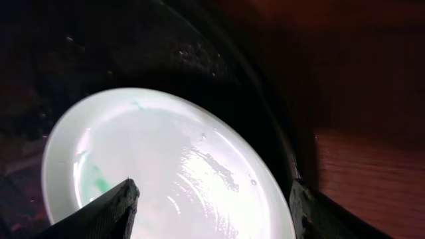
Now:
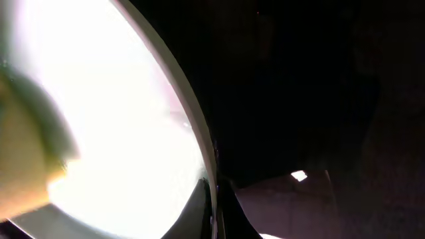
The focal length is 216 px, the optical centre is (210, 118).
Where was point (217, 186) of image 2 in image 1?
on the gripper
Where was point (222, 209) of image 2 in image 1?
on the gripper
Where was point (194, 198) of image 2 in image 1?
on the gripper
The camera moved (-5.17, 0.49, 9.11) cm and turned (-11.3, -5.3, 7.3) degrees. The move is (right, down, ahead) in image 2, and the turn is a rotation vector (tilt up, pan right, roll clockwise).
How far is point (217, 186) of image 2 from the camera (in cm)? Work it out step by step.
Match in image 1: it moves with the camera, so can't triangulate
Depth ≈ 8.6 cm
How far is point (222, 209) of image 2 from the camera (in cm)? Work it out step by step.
Match in image 1: it moves with the camera, so can't triangulate
Depth ≈ 6.8 cm
